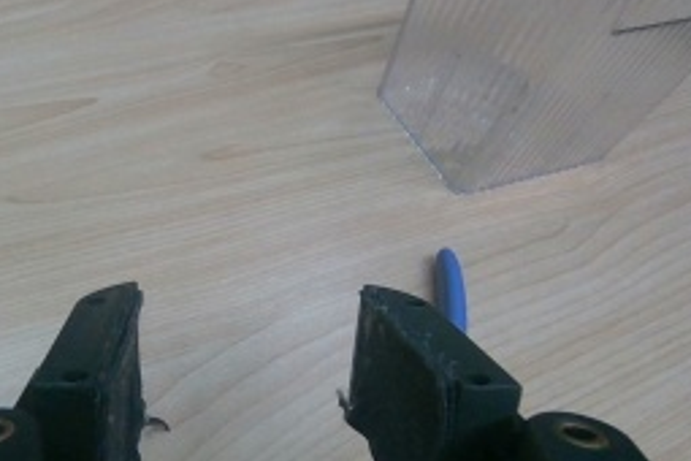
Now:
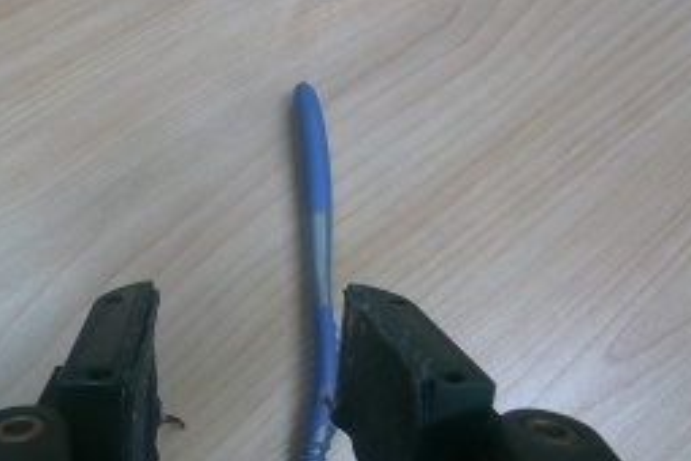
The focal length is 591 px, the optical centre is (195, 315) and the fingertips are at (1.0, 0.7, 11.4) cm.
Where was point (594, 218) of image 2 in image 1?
[689, 404]
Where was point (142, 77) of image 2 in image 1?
[317, 220]
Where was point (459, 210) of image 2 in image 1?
[569, 372]
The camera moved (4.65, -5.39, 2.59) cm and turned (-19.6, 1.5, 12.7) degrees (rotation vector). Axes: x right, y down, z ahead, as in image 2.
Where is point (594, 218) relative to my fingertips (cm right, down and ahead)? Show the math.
Same point in image 1: (689, 404)
Lens distortion: small
Corrected for the turn = (689, 404) rotated by (19.6, -1.5, -12.7) degrees = (667, 89)
Disparity in y = 89 - 218 = -129 px
Pixels from centre = 89 - 315 = -226 px
Depth = (focal length * move down - pixels from centre * move ahead) / disparity = (591 * (-5.39) - (-226) * 2.59) / (-129) = (-3185.49 - (-585.34)) / (-129) = -2600.15 / (-129) = 20.2 cm
Right of the camera: about 13.8 cm
Down from the camera: about -3.3 cm
From the fingertips = (right, down, depth) - fingertips = (13.8, -3.3, 20.2) - (1.0, 0.7, 11.4) = (12.8, -4.0, 8.8) cm
Would the fingertips close on that exact spot? no
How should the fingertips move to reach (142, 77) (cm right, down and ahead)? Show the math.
Same point in image 1: (317, 220)
Lens distortion: small
Corrected for the turn = (317, 220) rotated by (19.6, -1.5, -12.7) degrees = (265, -34)
Disparity in x = 265 - 142 = 123 px
Pixels from centre = 265 - 195 = 70 px
Depth = (focal length * move right - pixels from centre * move ahead) / disparity = (591 * 4.65 - 70 * 2.59) / 123 = (2748.15 - 181.3) / 123 = 2566.85 / 123 = 20.9 cm
Right of the camera = (x - centre x) * depth / focal length = (142 - 195) * 20.9 / 591 = -1.9 cm
Down from the camera = (y - centre y) * depth / focal length = (77 - 315) * 20.9 / 591 = -8.4 cm
From the fingertips = (right, down, depth) - fingertips = (-1.9, -8.4, 20.9) - (1.0, 0.7, 11.4) = (-2.9, -9.1, 9.5) cm
Would the fingertips close on that exact spot? no
